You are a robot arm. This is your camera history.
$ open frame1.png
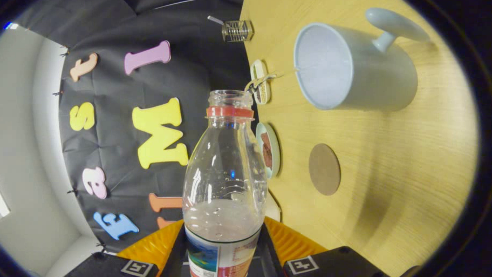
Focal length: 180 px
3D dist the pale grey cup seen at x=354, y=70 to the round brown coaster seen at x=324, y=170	29.1 cm
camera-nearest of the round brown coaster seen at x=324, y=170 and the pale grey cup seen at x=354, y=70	the pale grey cup
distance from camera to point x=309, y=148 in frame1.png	37.9 cm
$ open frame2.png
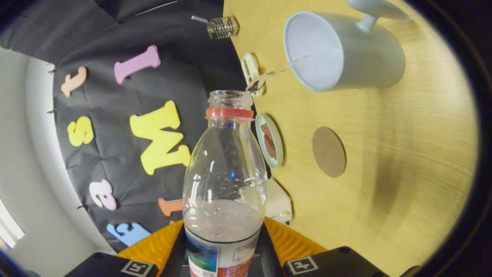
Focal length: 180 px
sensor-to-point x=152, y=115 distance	79.6 cm
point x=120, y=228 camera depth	88.9 cm
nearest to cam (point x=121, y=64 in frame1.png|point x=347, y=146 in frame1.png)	point x=347, y=146 in frame1.png
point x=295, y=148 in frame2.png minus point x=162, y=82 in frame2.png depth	-28.3 cm
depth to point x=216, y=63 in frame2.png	77.6 cm
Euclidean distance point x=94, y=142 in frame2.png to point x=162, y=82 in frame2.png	63.1 cm
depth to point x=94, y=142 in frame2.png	80.8 cm
